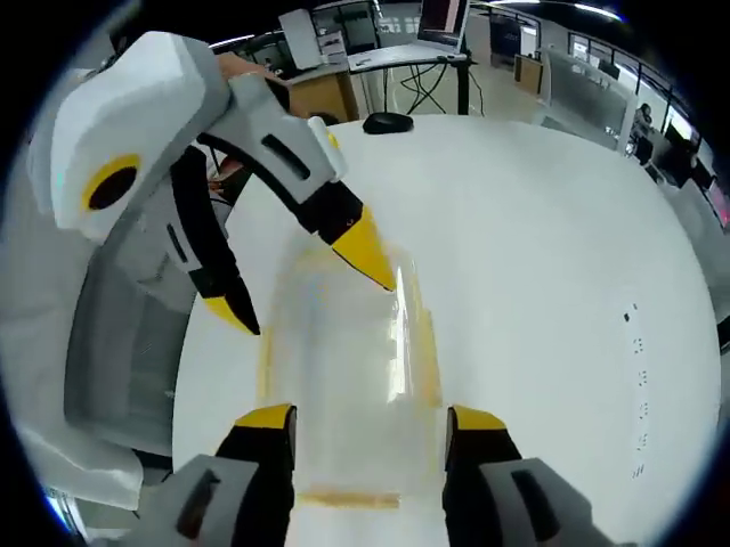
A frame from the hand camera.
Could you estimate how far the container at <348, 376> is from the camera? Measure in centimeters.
The container at <348, 376> sits about 20.8 centimeters away.
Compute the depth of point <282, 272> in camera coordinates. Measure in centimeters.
I'd say 27.9 centimeters.
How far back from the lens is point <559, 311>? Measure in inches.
Approximately 7.6 inches.
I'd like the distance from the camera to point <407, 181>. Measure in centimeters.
Point <407, 181> sits about 31.7 centimeters away.
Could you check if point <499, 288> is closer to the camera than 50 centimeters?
Yes.
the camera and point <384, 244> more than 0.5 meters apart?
No.
